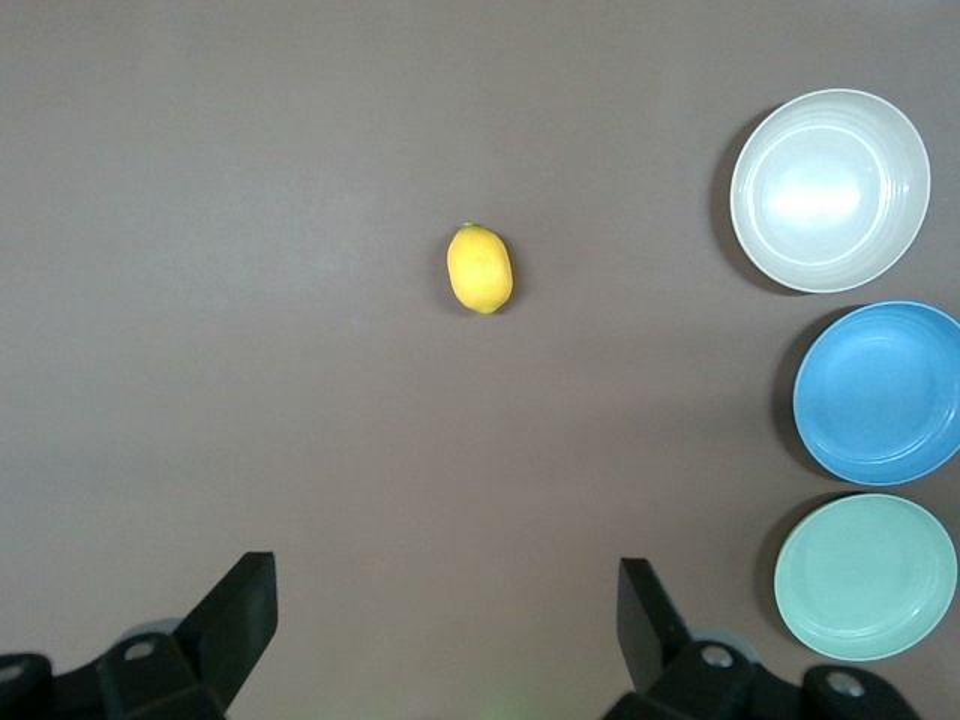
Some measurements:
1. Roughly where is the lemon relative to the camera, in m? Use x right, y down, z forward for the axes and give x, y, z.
-0.007, -0.100, 0.557
